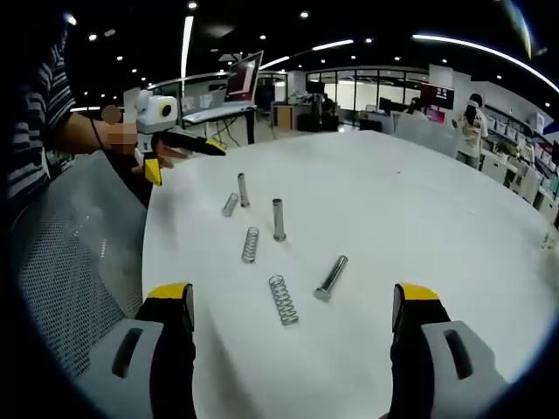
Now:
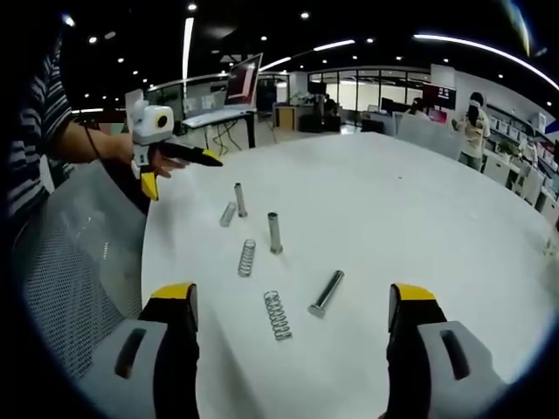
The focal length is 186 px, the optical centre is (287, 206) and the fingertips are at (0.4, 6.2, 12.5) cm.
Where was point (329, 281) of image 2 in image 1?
[333, 266]
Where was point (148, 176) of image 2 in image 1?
[151, 162]
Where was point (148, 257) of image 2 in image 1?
[148, 247]
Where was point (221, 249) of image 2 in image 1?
[223, 238]
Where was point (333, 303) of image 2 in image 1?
[338, 287]
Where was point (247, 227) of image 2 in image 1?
[250, 216]
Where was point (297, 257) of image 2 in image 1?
[300, 245]
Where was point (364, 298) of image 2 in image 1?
[368, 283]
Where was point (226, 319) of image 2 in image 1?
[230, 307]
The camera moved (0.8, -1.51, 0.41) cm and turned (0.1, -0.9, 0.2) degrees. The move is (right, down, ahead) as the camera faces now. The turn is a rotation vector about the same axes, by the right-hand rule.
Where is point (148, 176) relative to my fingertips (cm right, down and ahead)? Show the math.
Match in image 1: (151, 162)
Lens distortion: too large to triangulate
Depth by eye ~ 21.8 cm
Right of the camera ~ -20.8 cm
Down from the camera ~ -4.5 cm
From the fingertips = (right, down, depth) - fingertips = (-20.8, -4.5, 21.8) - (0.4, 6.2, 12.5) = (-21.2, -10.7, 9.3) cm
Between the fingers? no
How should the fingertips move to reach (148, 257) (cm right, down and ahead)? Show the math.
Match in image 1: (148, 247)
Lens distortion: too large to triangulate
Depth by eye ~ 22.4 cm
Right of the camera ~ -21.9 cm
Down from the camera ~ 7.9 cm
From the fingertips = (right, down, depth) - fingertips = (-21.9, 7.9, 22.4) - (0.4, 6.2, 12.5) = (-22.3, 1.7, 9.9) cm
Between the fingers? no
